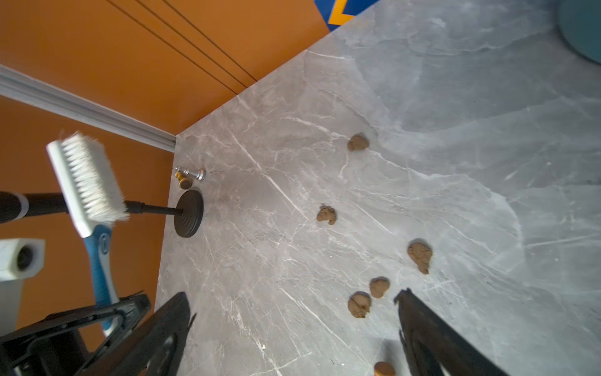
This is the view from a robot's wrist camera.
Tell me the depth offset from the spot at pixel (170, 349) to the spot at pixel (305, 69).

The front-to-back separation from the spot at pixel (170, 349) back to the spot at pixel (305, 69) is 33.3 cm.

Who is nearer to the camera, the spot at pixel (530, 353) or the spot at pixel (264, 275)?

Of the spot at pixel (530, 353) and the spot at pixel (264, 275), the one in front from the camera's view is the spot at pixel (530, 353).

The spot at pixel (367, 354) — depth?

Looking through the camera, the spot at pixel (367, 354) is about 25.6 cm away.

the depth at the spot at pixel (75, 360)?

The spot at pixel (75, 360) is at a depth of 18.3 cm.

